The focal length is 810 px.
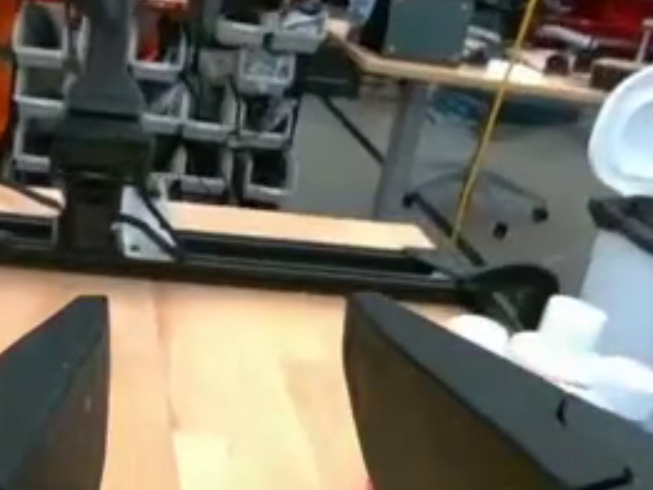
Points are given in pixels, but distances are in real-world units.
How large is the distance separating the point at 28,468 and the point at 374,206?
110.04 inches

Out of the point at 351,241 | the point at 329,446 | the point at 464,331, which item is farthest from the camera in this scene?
the point at 351,241

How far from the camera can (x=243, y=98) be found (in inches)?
91.41

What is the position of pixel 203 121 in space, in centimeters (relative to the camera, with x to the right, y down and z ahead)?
(-35.3, -35.6, 231.1)

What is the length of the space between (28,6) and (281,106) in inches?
29.79

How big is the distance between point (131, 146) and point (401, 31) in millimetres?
1706

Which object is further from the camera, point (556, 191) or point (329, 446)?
point (556, 191)

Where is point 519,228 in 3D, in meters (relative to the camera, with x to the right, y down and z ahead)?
(0.721, -0.071, 3.407)

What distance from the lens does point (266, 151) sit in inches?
95.18

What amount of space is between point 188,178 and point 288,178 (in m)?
0.32

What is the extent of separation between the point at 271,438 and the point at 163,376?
3.64 inches

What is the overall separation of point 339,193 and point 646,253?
1.37 metres

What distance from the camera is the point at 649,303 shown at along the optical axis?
6.676 feet

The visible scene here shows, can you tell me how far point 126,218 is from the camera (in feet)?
2.42

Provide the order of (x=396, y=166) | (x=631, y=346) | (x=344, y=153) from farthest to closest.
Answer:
(x=344, y=153), (x=396, y=166), (x=631, y=346)

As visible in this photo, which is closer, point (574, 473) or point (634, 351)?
point (574, 473)

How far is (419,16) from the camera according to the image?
2.25 metres

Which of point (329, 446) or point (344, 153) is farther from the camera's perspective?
point (344, 153)

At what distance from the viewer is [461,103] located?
380.3cm

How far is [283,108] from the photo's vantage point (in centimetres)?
231.3

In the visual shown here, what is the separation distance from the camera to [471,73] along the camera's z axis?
226.9 centimetres

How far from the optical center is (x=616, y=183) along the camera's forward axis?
2.21m

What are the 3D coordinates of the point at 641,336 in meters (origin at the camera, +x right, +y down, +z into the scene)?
(0.696, 0.202, 2.068)
